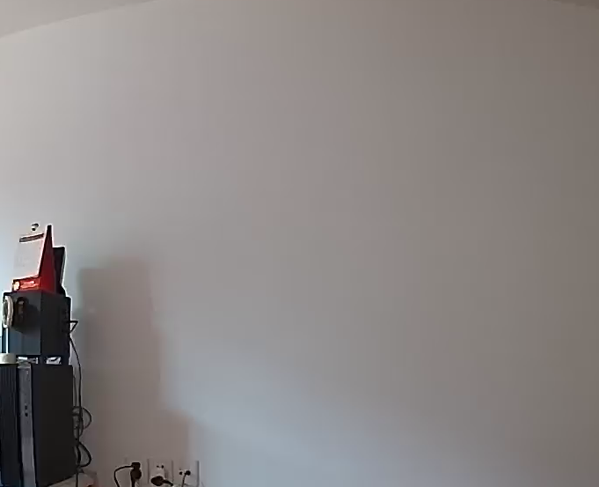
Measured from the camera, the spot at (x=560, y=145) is 1.8 metres away.
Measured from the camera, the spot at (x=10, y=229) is 1.9 metres away.
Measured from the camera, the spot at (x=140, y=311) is 1.7 metres away.
